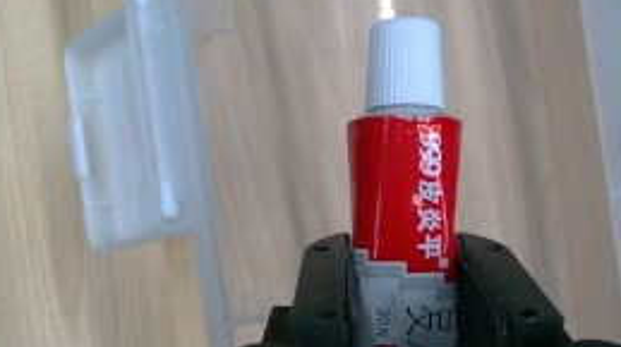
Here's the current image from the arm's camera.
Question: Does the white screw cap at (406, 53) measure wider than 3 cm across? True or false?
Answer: false

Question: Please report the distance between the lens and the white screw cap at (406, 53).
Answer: Estimated at 8.4 cm.

